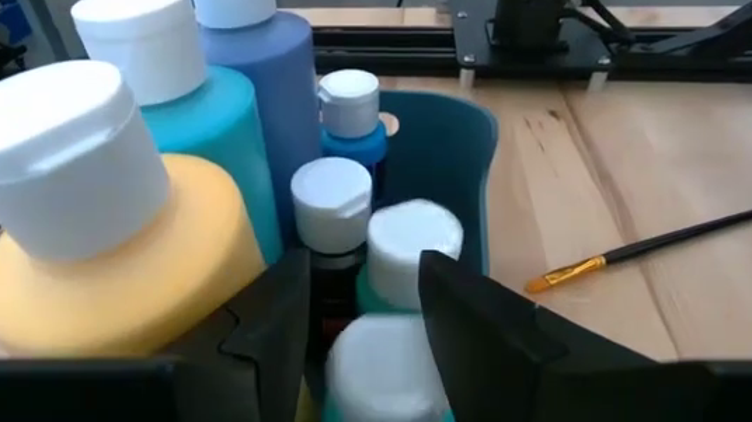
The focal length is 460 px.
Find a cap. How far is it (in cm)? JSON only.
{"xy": [42, 142], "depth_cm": 5.9}
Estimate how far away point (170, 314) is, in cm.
7.0
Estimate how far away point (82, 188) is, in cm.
6.4
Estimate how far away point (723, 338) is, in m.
0.206
